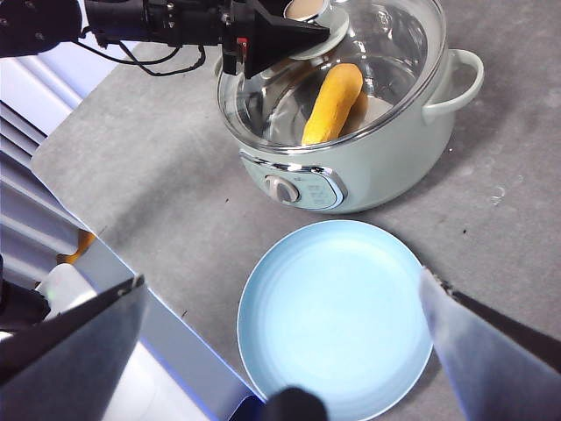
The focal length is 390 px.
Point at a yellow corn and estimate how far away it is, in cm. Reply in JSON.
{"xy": [333, 102], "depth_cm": 44.0}
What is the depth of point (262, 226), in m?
0.502
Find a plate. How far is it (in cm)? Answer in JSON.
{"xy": [333, 315], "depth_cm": 40.7}
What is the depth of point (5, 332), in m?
0.529
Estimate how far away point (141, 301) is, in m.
0.121
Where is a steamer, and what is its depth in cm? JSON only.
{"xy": [394, 166], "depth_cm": 38.0}
